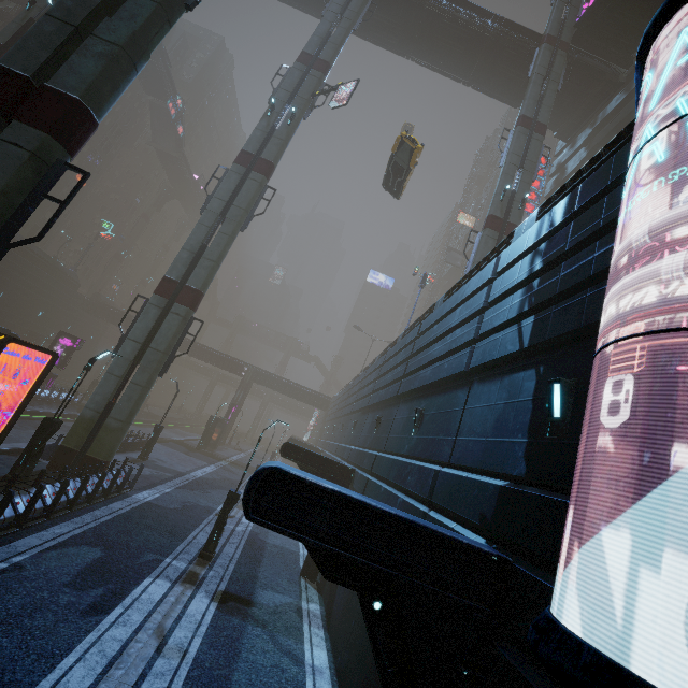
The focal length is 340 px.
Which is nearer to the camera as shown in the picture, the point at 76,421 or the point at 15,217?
the point at 15,217

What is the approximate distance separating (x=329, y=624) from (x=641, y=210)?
45.4 ft

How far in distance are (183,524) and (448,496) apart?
1353 centimetres

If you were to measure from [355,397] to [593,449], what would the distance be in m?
23.5

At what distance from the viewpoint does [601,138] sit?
99.7 feet

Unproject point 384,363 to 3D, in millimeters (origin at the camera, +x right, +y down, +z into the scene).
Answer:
(2452, 1210, 20922)

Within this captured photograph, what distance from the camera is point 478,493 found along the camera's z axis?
5.92 m

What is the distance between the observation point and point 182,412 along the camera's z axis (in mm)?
78562

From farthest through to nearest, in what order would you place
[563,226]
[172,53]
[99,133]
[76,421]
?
1. [172,53]
2. [99,133]
3. [76,421]
4. [563,226]

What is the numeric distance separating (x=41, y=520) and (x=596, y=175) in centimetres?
1733

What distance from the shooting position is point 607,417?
431cm

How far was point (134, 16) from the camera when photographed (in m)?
8.45

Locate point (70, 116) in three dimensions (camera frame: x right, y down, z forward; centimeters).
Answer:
(-599, -498, 754)

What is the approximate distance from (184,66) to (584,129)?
2993 inches

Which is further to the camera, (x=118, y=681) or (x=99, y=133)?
(x=99, y=133)

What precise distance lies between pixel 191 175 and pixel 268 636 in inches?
2665

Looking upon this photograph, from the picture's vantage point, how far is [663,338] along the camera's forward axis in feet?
13.2

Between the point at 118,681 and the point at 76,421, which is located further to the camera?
the point at 76,421

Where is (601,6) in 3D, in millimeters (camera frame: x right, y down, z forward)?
(18278, -23926, 24422)

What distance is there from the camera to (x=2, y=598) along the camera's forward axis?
736 cm

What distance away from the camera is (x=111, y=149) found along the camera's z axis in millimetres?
56750

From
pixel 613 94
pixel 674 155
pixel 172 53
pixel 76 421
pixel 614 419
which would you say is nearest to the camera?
pixel 614 419

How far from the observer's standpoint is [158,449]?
29078 millimetres
